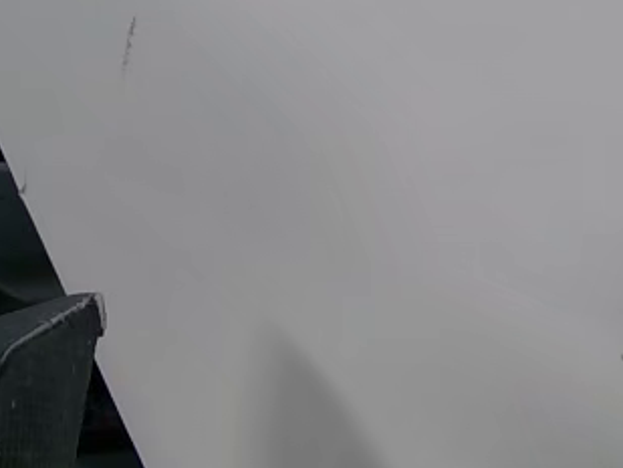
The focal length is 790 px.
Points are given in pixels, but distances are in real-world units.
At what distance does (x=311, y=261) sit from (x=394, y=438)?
37 millimetres

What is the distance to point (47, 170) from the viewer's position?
0.187 metres

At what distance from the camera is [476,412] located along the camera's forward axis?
126 mm

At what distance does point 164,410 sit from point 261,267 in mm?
33

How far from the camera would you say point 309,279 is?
0.148m

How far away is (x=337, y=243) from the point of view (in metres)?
0.149

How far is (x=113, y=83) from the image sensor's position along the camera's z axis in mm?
191

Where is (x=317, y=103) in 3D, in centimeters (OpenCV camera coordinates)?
(0.1, -2.7, 16.5)

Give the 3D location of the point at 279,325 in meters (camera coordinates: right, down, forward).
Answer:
(-0.006, 0.017, 0.147)

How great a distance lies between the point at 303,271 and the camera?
0.150 meters

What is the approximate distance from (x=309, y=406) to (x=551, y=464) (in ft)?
0.142

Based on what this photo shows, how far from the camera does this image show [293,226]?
0.506ft

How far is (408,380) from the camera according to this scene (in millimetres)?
133

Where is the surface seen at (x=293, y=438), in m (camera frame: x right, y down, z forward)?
(-0.003, 0.036, 0.139)

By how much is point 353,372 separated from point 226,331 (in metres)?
0.027

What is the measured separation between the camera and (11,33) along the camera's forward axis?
21.4cm

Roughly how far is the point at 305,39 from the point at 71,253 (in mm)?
70
